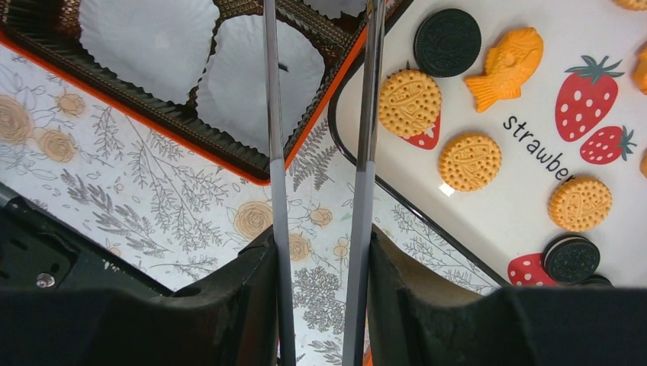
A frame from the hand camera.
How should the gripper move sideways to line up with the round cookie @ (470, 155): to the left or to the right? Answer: right
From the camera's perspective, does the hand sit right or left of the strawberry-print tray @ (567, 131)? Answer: left
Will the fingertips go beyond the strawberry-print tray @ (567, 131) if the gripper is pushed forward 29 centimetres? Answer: yes
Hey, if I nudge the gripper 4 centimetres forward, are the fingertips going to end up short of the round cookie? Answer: yes
